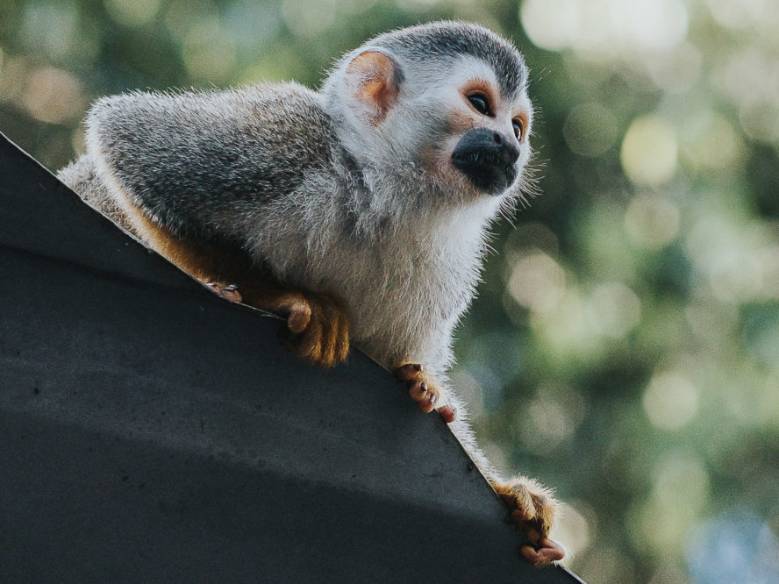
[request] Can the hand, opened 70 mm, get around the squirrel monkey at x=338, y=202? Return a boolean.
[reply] false
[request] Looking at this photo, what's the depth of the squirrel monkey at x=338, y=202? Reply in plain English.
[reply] The squirrel monkey at x=338, y=202 appears at a camera distance of 44.1 cm.
